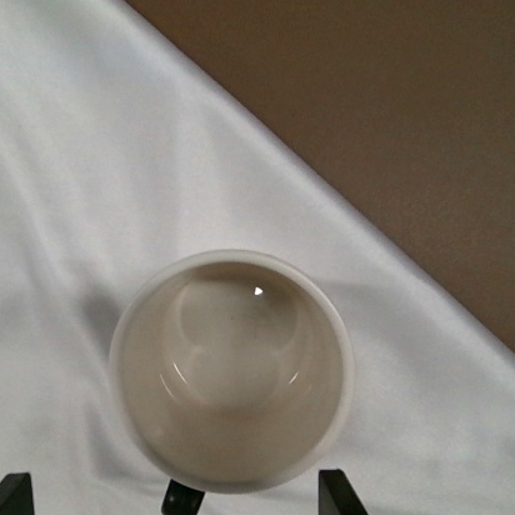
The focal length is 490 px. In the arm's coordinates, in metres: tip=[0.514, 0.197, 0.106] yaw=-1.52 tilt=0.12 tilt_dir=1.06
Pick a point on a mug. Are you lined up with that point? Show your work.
Mug: at (231, 370)
Going straight down, the gripper lands at: (202, 415)
Error right in the image ≈ 0.014 m
Error up in the image ≈ 0.020 m
Image right, in the arm's axes = (cos(yaw), sin(yaw)) = (cos(-1.52), sin(-1.52)) = (0.051, -0.999)
Image up, in the arm's axes = (-sin(yaw), cos(yaw)) = (0.999, 0.051)
Move = error right * image right + error up * image up = 0.014 * (0.051, -0.999) + 0.020 * (0.999, 0.051) = (0.021, -0.013) m
Goal = tip + move = (0.514, 0.197) + (0.021, -0.013) = (0.535, 0.184) m
Distance to move = sqrt(0.021^2 + (-0.013)^2) = 0.025 m
Lined up (within 0.02 m)? 0.025 >= 0.02, so no
